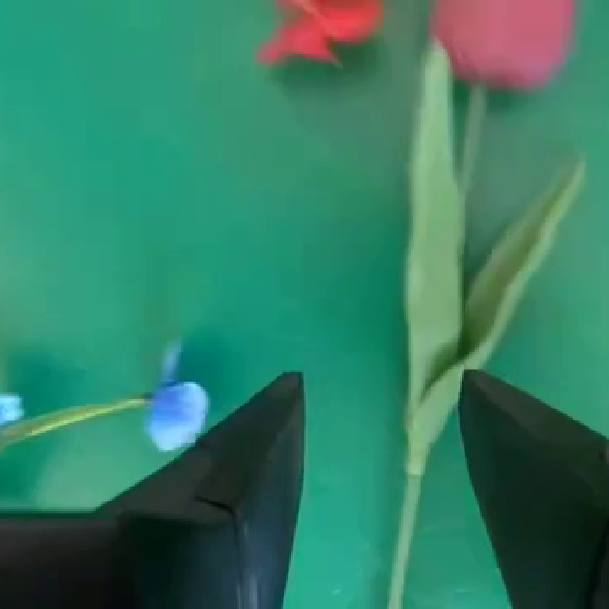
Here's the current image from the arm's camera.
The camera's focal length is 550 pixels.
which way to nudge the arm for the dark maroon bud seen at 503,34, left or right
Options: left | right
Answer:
right
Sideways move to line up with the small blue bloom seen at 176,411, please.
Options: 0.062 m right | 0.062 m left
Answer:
0.062 m left
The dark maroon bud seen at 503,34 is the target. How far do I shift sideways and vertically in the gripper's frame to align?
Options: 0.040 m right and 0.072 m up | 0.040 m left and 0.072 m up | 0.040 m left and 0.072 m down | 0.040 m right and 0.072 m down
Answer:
0.040 m right and 0.072 m up
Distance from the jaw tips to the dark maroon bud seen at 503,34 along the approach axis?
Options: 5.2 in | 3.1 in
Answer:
3.1 in
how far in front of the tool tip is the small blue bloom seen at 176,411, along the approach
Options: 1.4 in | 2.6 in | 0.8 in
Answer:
2.6 in
